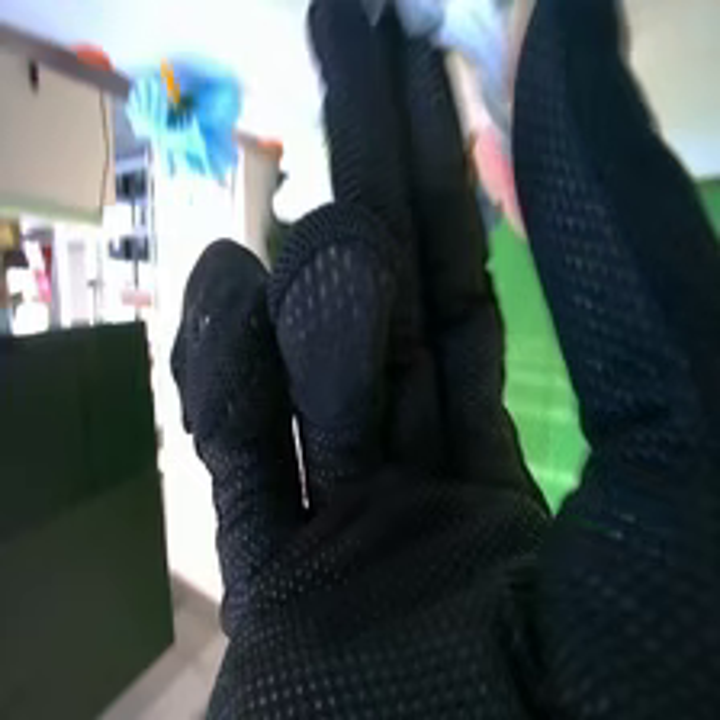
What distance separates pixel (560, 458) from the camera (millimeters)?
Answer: It's 714 mm away.
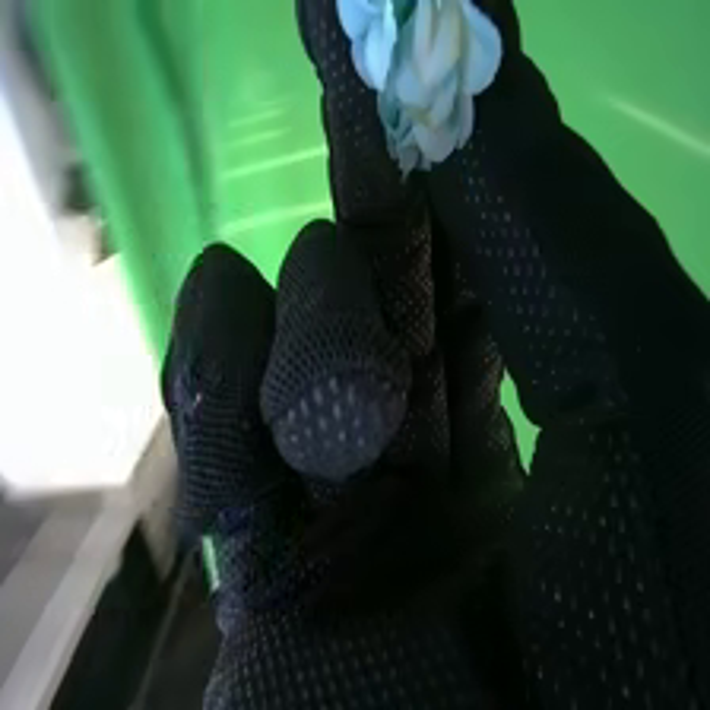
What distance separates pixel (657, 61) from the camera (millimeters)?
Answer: It's 635 mm away.
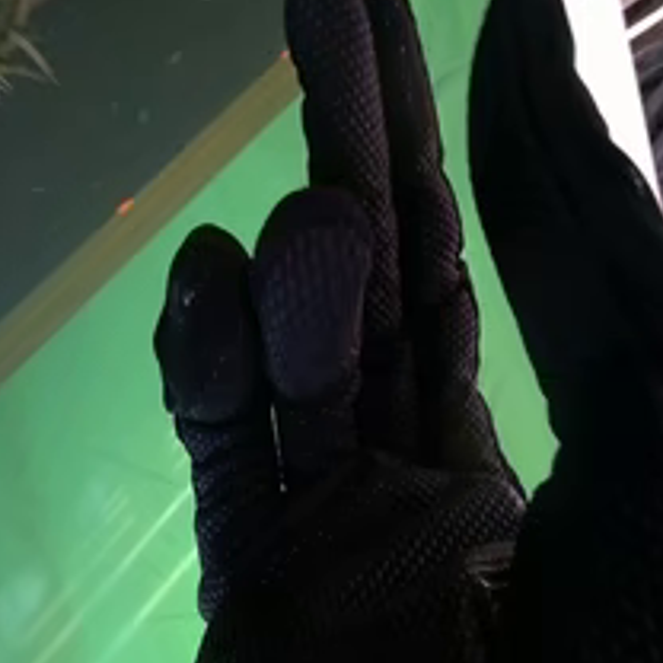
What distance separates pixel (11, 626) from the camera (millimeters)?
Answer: It's 728 mm away.
